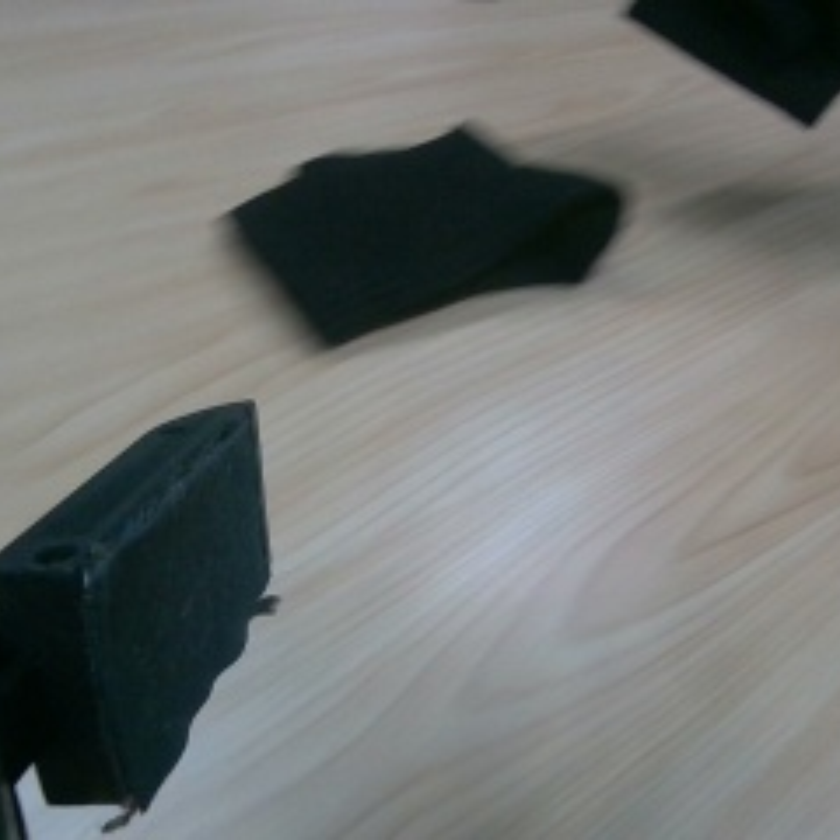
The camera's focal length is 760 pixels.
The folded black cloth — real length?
0.113 m
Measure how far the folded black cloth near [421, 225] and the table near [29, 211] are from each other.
0.137 m
